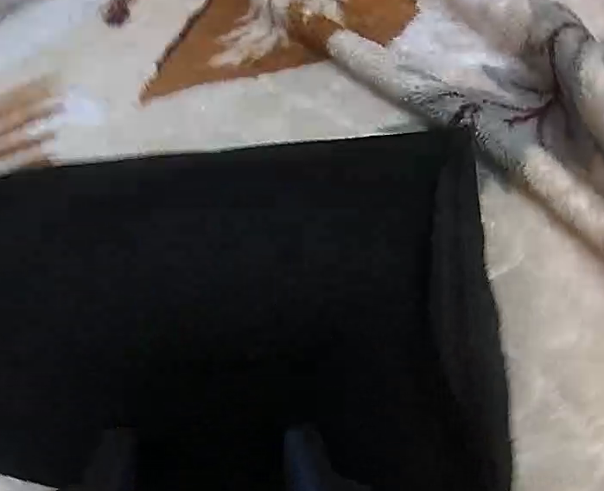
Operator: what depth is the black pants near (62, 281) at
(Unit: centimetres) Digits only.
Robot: 15.1
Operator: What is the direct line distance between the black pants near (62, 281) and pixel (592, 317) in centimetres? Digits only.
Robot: 15.4
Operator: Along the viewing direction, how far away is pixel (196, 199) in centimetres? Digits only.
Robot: 16.4
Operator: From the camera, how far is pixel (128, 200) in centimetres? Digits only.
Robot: 16.9
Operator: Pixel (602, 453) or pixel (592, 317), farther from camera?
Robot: pixel (592, 317)
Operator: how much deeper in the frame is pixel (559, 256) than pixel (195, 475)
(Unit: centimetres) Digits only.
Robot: 2.7
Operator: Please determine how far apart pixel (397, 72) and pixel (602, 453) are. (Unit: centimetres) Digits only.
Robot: 14.3
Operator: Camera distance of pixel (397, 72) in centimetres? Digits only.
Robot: 19.0
